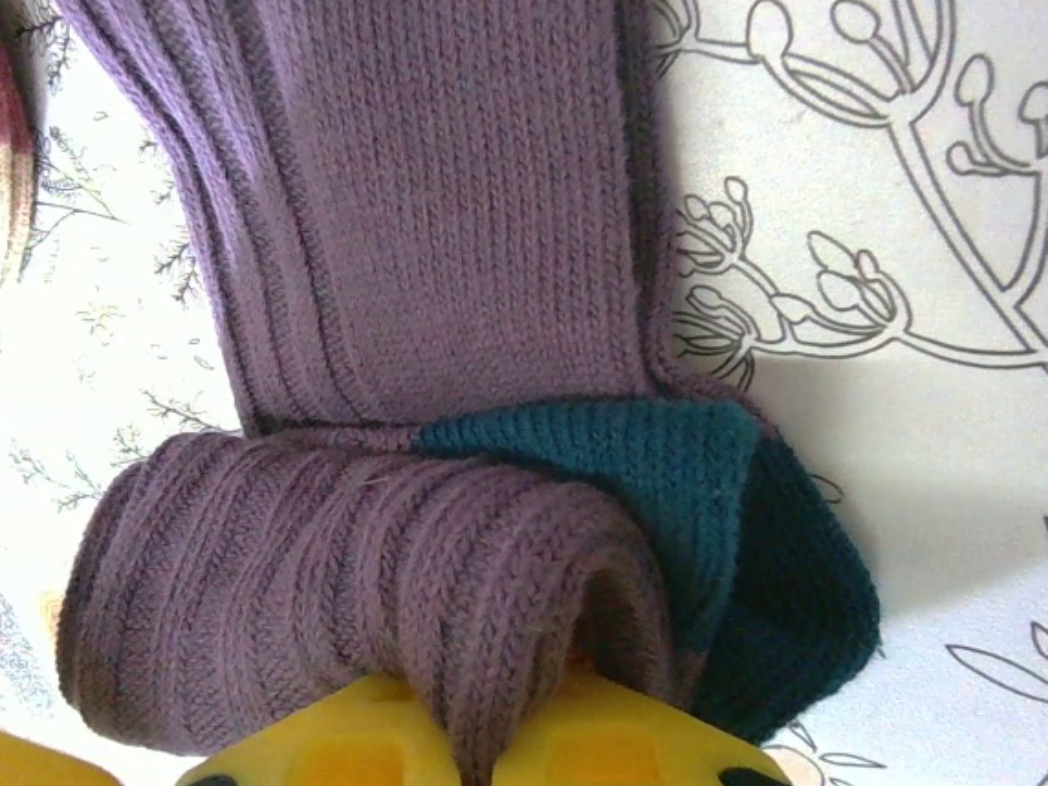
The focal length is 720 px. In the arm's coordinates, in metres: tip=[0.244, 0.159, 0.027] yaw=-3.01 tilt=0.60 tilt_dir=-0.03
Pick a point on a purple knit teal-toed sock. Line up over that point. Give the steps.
Purple knit teal-toed sock: at (425, 215)
Where the gripper would land: (550, 610)
Error right in the image ≈ -0.011 m
Error up in the image ≈ 0.059 m
Image right, in the arm's axes = (cos(yaw), sin(yaw)) = (cos(-3.01), sin(-3.01)) = (-0.991, -0.131)
Image up, in the arm's axes = (-sin(yaw), cos(yaw)) = (0.131, -0.991)
Move = error right × image right + error up × image up = -0.011 × (-0.991, -0.131) + 0.059 × (0.131, -0.991) = (0.019, -0.057) m
Target = tip + move = (0.244, 0.159) + (0.019, -0.057) = (0.263, 0.102) m
Distance to move = √(0.019² + (-0.057)²) = 0.060 m
Already lined up (within 0.02 m)? 0.060 ≥ 0.02, so no
